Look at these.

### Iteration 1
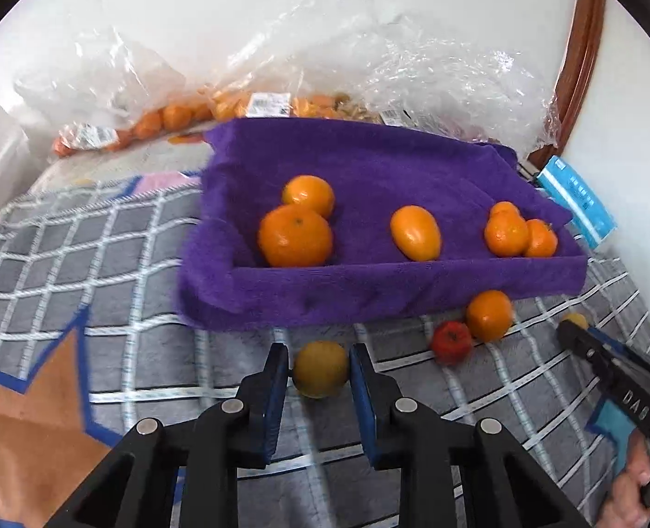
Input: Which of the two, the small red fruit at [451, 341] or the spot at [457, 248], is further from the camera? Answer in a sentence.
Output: The spot at [457, 248] is further.
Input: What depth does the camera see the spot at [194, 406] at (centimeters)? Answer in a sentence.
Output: It's 10.6 centimeters away.
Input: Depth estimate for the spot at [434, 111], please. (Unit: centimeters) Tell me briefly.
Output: Approximately 32.3 centimeters.

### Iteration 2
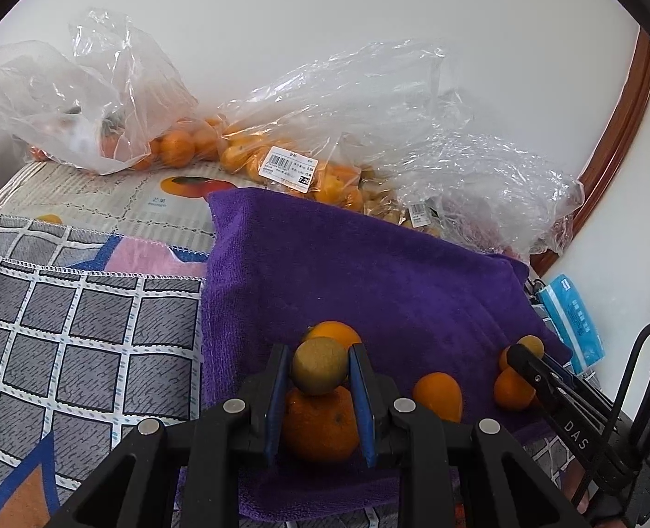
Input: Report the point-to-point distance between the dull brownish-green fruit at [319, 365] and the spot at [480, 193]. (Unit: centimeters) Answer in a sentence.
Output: They're about 29.9 centimeters apart.
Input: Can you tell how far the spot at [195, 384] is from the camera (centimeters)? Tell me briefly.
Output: Looks like 12.3 centimeters.
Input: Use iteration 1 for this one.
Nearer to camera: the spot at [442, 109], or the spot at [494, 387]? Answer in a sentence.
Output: That's the spot at [494, 387].
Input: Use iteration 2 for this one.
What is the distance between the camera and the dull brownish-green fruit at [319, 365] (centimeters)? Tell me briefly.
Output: About 10.5 centimeters.
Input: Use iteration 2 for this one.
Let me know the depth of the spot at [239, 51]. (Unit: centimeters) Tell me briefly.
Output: 26.7 centimeters from the camera.
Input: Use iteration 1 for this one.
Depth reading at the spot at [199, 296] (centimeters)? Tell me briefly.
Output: About 12.5 centimeters.
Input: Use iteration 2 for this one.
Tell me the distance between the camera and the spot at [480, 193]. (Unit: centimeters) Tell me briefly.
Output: Roughly 29.9 centimeters from the viewpoint.
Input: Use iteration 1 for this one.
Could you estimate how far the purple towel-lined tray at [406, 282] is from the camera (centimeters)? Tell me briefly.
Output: Maybe 14.0 centimeters.
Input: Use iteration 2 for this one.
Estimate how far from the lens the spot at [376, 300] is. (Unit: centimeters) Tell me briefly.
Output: Looks like 22.1 centimeters.
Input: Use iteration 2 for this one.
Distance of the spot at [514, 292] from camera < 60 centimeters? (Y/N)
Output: Y
